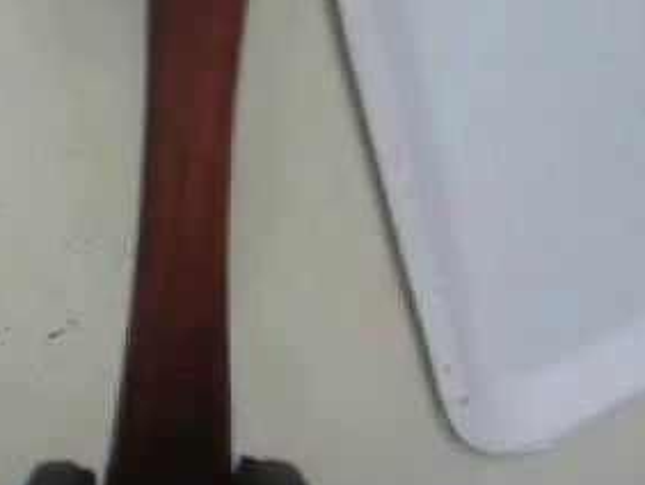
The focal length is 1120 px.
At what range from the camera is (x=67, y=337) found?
0.247 m

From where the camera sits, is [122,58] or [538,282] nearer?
[122,58]

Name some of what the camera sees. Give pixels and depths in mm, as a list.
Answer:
- spoon handle (184, 200): 103 mm

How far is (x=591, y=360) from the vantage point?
12.96 inches

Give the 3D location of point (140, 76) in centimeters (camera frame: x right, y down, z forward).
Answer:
(-3.7, -3.4, 22.6)

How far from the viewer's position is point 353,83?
0.251 m

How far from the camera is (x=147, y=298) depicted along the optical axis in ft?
0.345

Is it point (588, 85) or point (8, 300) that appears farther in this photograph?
point (588, 85)

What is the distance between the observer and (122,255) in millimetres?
244

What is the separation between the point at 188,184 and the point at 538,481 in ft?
0.873

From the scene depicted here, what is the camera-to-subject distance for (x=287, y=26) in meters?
0.236

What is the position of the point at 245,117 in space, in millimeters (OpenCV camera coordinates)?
(-16, -27, 242)

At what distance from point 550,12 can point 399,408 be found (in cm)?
10.9

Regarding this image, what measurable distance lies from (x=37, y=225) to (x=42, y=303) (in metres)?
0.019

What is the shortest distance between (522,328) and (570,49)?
7.8cm

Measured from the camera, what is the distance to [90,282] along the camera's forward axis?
0.243m

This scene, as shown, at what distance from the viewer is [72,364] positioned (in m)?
0.251

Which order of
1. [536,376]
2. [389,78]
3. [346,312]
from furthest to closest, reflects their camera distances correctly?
[536,376] → [346,312] → [389,78]
